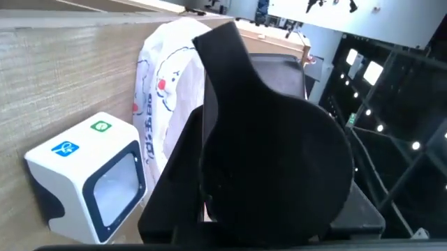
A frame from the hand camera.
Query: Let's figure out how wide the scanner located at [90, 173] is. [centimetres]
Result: Just about 9.8 centimetres.
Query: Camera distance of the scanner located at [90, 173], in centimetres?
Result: Roughly 21.0 centimetres from the viewpoint.
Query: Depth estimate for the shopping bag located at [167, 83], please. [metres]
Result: Somewhere near 0.301 metres.
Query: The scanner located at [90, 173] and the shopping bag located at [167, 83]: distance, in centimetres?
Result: Just about 14.3 centimetres.
